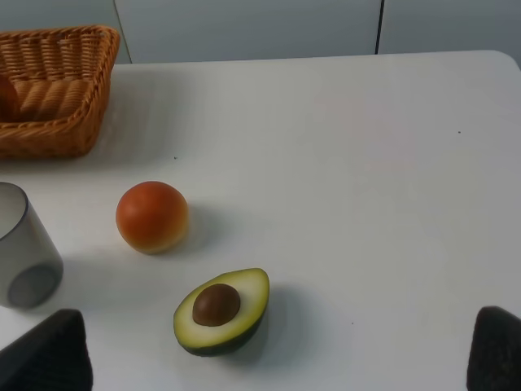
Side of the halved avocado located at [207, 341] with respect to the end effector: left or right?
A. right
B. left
B
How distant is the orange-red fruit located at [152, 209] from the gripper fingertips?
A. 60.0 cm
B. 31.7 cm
B
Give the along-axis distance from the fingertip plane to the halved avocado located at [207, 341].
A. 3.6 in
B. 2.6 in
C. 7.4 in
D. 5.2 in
C
